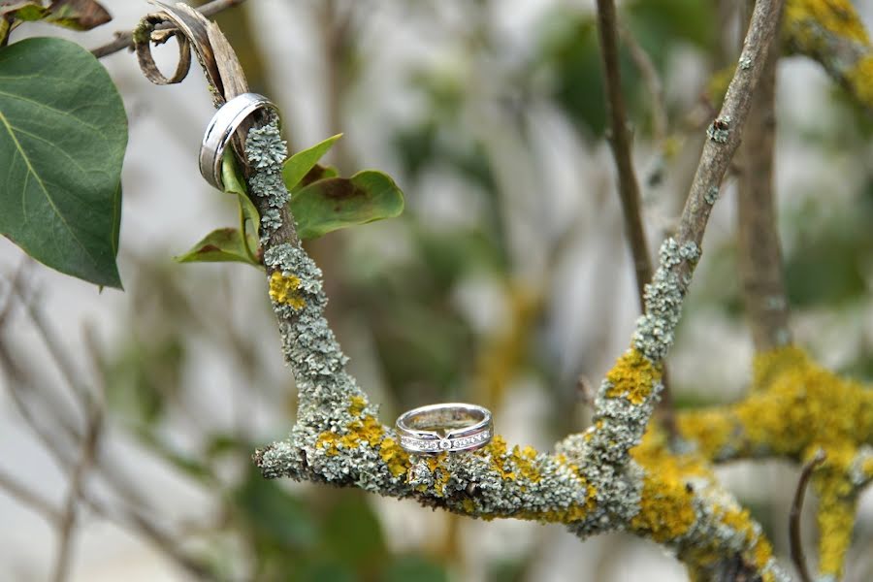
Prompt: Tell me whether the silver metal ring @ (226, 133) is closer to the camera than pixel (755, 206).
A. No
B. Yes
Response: B

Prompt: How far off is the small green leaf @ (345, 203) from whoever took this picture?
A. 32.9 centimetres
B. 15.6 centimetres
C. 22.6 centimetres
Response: A

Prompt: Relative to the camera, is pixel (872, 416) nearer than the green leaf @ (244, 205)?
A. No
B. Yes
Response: A

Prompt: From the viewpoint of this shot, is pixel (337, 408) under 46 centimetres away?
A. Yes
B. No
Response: A

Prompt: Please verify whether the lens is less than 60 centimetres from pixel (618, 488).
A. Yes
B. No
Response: A

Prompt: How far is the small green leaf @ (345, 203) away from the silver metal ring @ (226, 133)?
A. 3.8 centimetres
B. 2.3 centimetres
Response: A

